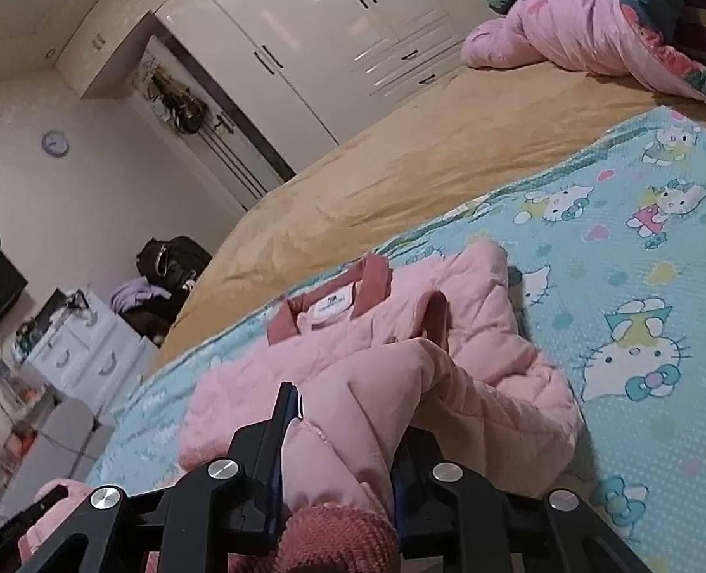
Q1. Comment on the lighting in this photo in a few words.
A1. Dim indoor lighting, slightly soft image.

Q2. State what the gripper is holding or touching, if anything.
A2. The gripper is holding part of a pink quilted garment between its fingers.

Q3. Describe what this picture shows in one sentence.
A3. A black two-fingered gripper works with a pink quilted garment on a bed with a blue cartoon-cat sheet, with white cabinets and a wall clock in the tilted room behind.

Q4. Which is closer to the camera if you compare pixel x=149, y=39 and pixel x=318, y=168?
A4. pixel x=318, y=168

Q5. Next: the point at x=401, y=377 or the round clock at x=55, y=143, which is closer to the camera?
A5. point at x=401, y=377

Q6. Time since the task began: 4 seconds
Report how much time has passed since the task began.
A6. 4 seconds have passed since the task began.

